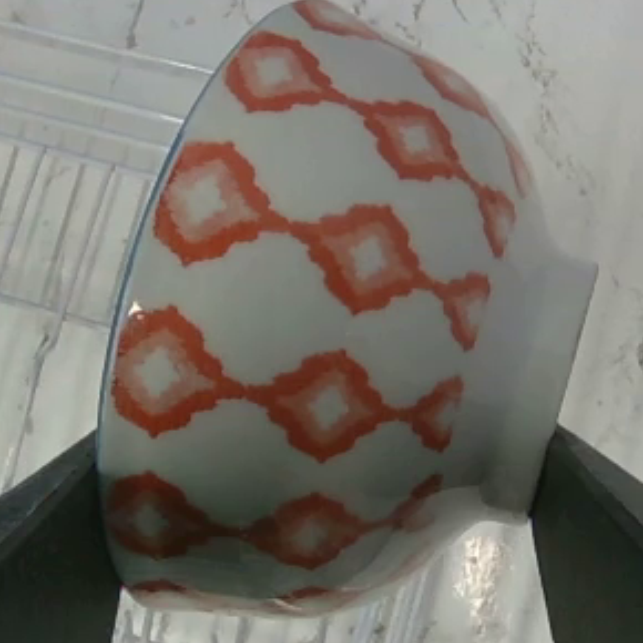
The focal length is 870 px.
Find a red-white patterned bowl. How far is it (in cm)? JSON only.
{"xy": [353, 307], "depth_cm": 11.7}
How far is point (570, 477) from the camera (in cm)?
11.8
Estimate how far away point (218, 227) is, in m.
0.115
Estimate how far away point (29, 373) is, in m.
0.357
